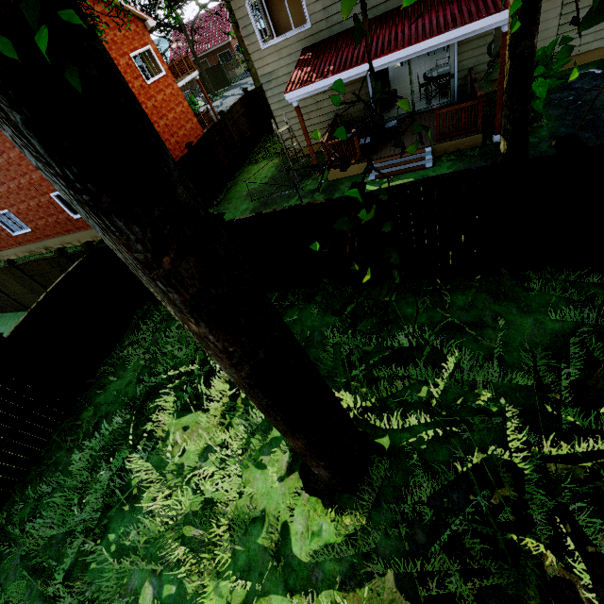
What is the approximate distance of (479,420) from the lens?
4.56m

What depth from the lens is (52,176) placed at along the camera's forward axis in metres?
1.69

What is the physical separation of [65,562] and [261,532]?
3.89 m

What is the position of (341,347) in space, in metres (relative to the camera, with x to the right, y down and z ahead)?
(0.83, 0.97, 6.42)

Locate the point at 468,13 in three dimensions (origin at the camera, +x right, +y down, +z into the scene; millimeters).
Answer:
(4143, -7171, 7512)

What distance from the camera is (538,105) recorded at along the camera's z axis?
8.19 m

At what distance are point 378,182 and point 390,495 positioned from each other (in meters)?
8.94

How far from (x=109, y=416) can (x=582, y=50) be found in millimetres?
18241

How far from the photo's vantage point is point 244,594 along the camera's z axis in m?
4.23

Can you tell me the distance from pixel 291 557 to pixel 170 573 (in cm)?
182

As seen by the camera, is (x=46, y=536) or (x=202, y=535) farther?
(x=46, y=536)

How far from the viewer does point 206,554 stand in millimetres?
4590

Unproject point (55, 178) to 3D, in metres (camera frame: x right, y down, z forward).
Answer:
(-1.39, -0.69, 1.70)

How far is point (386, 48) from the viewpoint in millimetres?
8250

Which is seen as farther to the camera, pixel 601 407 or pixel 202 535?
pixel 202 535

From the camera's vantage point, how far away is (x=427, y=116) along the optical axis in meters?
11.1

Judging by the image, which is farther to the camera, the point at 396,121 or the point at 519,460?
the point at 396,121

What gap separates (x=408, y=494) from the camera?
423 centimetres

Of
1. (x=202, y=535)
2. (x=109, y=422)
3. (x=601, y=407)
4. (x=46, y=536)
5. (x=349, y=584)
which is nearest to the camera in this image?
(x=349, y=584)

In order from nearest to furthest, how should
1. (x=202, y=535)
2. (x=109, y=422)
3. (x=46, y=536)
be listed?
(x=202, y=535), (x=46, y=536), (x=109, y=422)

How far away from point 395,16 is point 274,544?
1361cm

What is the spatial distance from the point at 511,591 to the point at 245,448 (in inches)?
162

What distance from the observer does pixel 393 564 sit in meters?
3.89
